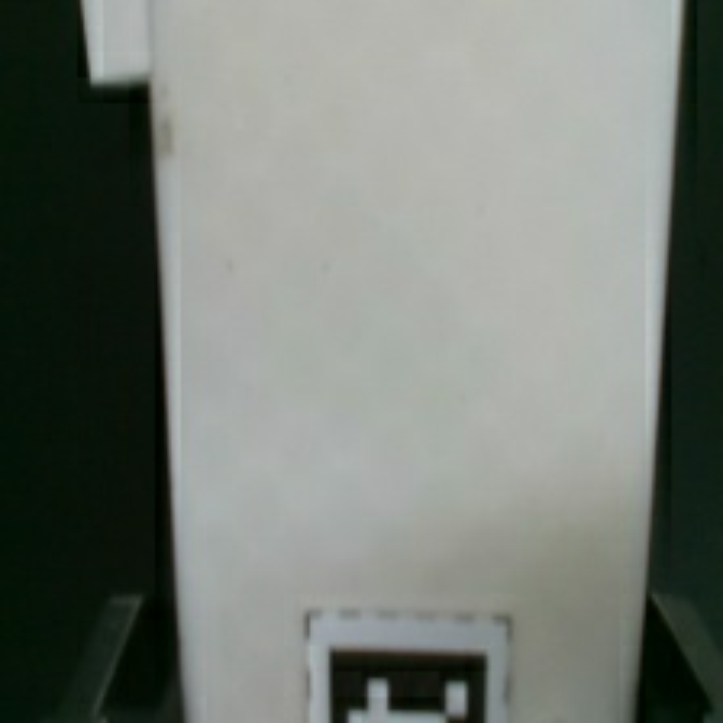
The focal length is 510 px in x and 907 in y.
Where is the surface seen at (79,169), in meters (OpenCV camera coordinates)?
(-0.130, -0.048, 0.232)

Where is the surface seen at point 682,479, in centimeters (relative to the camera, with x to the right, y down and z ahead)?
(14.4, 3.2, 23.4)

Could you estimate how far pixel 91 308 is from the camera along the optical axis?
24.2cm

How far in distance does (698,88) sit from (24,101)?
292 millimetres

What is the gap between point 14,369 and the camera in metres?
0.251

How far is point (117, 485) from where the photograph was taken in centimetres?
25.6

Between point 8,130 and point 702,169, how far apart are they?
30.5cm

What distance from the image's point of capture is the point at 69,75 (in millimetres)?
226

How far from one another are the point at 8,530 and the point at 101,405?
68 mm

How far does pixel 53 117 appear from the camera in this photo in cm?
23.0

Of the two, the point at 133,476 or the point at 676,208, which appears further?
the point at 133,476

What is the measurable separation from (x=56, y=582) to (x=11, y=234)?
0.102 metres

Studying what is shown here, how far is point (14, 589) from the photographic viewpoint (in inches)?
10.56

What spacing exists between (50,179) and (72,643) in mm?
137

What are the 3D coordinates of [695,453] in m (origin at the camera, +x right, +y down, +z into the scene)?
(0.149, 0.025, 0.232)

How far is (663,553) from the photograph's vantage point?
0.787 ft

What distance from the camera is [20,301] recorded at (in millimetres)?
245

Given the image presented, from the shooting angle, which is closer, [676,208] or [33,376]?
[676,208]

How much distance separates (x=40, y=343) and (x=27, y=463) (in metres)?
0.038

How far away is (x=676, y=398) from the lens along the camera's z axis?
22.8cm
